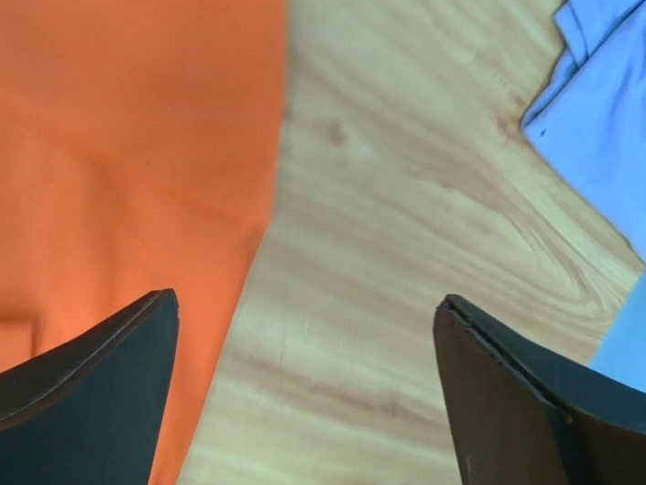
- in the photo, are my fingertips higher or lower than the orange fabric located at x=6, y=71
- Lower
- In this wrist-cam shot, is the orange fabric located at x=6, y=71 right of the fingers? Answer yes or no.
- No
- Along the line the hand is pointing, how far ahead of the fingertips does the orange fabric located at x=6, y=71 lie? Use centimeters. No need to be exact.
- ~9cm
